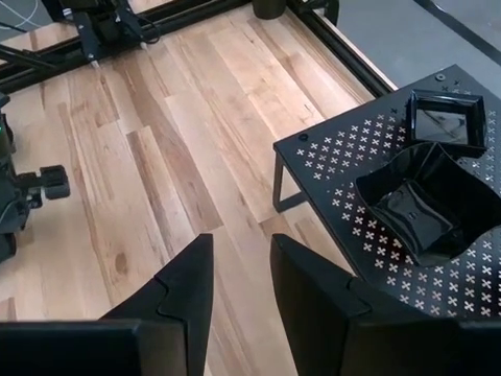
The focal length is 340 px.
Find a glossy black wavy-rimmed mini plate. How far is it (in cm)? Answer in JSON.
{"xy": [433, 204], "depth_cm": 29.4}
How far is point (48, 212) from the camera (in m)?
0.529
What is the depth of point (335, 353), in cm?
6.3
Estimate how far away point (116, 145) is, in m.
0.578
